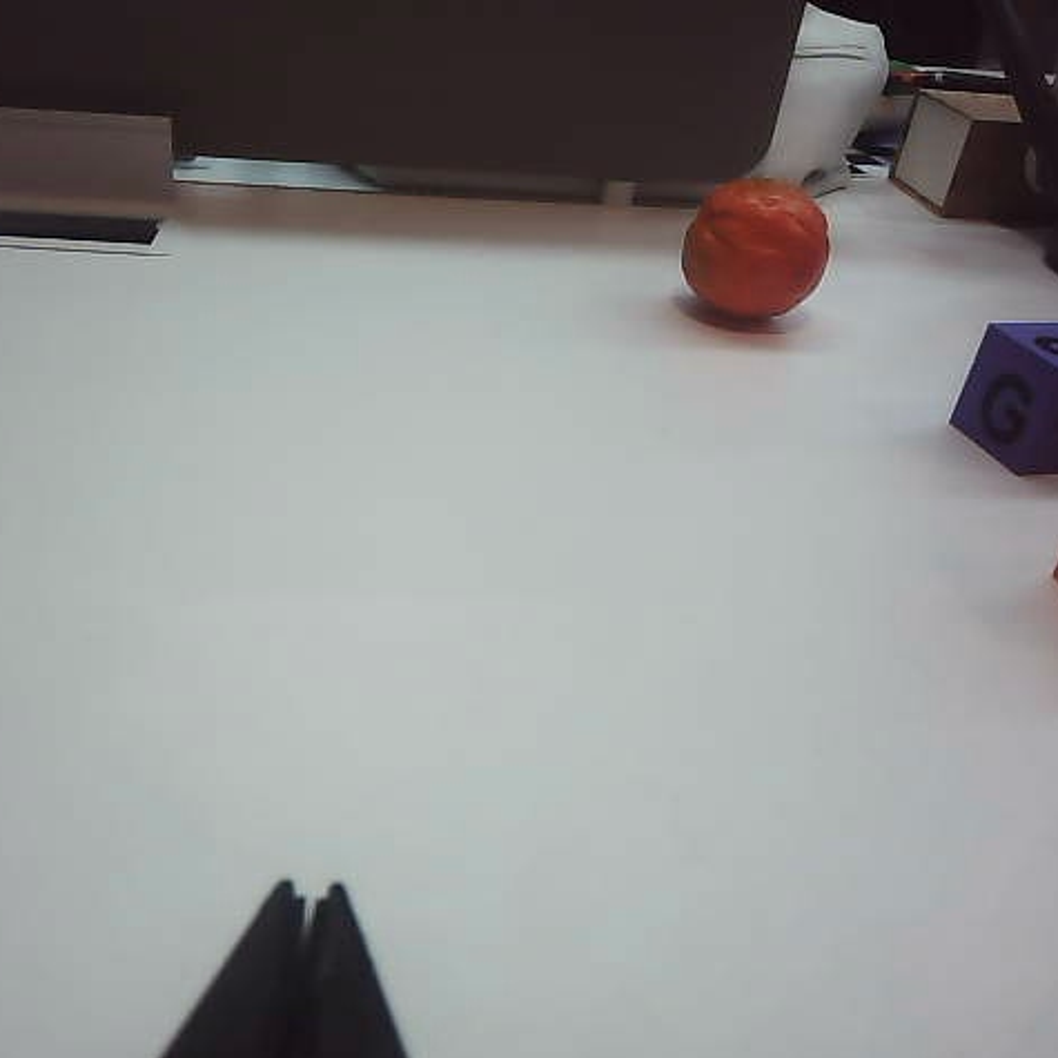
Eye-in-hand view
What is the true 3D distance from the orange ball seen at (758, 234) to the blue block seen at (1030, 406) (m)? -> 0.16 meters
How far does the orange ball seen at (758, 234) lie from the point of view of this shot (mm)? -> 539 millimeters
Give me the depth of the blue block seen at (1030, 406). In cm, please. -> 44 centimeters
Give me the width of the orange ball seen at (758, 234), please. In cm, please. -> 7 centimeters
